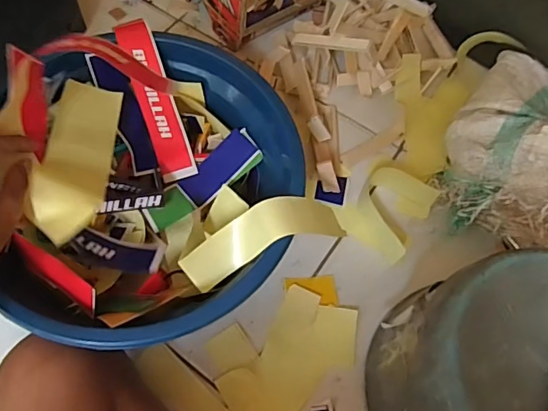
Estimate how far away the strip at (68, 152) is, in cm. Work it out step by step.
Edges: (96, 87), (52, 243)
Actual size ~ 16.1 cm
Apparent size = sqrt((96 - 52)**2 + (243 - 87)**2) = 162 px
Focal length ~ 500 px
Depth = focal length * actual size / apparent size = 500 * 16.1 / 162 = 49.7 cm
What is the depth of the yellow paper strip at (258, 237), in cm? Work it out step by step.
Edges: (183, 273), (341, 207)
Actual size ~ 17.0 cm
Apparent size = sqrt((341 - 183)**2 + (273 - 207)**2) = 171 px
Depth = focal length * actual size / apparent size = 500 * 17.0 / 171 = 49.7 cm
